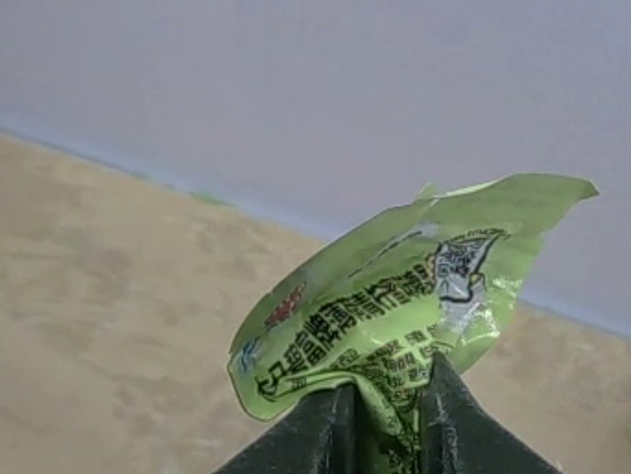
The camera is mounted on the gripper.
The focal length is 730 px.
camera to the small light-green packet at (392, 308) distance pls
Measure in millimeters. 138mm.
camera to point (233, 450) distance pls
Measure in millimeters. 518mm.
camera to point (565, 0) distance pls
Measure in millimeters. 454mm.
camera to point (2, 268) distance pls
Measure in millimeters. 580mm.
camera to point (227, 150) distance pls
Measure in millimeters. 623mm.
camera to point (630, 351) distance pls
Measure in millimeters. 631mm.
